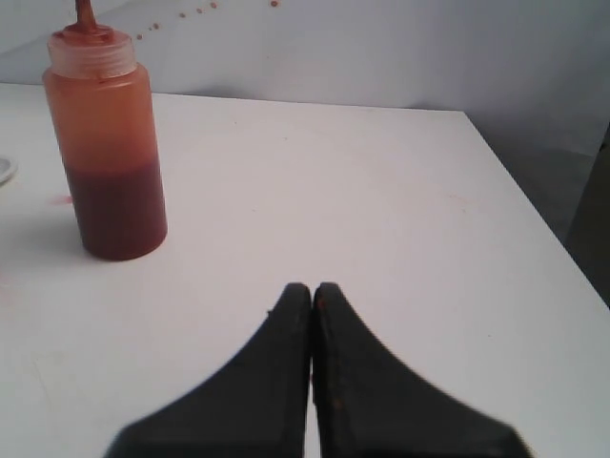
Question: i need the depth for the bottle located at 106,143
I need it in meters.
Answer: 0.333 meters

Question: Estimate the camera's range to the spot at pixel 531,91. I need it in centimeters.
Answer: 69.8 centimeters

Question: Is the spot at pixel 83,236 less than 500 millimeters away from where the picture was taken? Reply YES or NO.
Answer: YES

